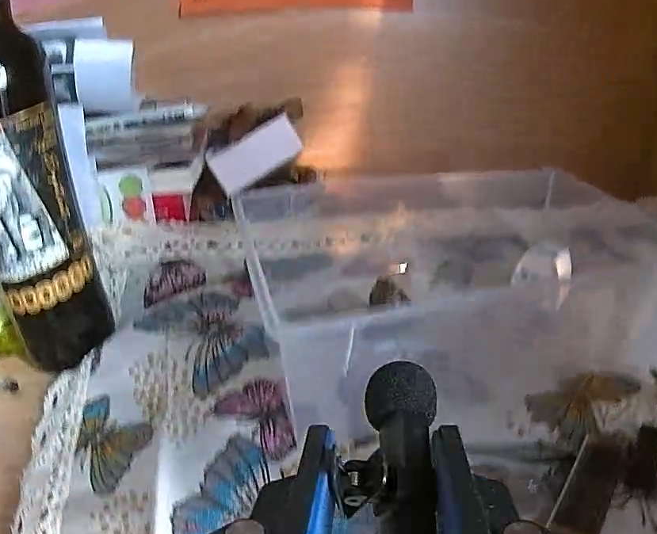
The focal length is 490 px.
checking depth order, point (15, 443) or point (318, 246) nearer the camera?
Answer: point (15, 443)
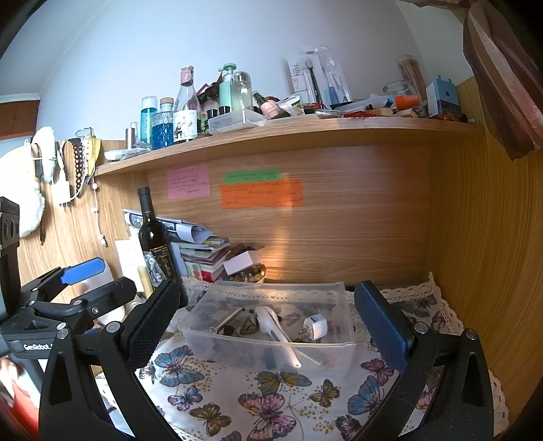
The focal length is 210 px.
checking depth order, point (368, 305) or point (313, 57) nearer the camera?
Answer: point (368, 305)
